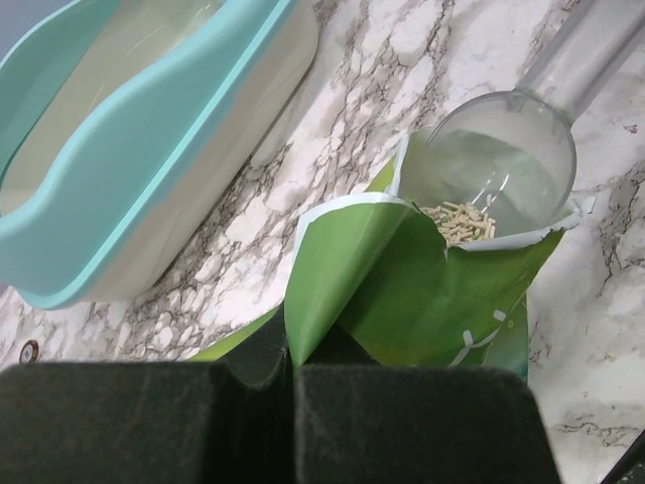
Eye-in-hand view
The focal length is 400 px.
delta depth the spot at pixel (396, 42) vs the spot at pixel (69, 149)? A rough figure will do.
about 0.08 m
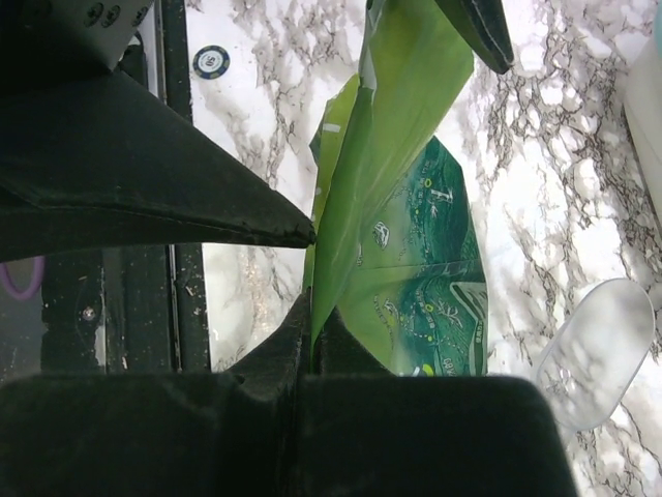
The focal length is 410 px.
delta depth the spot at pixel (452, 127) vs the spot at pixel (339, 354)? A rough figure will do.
about 0.30 m
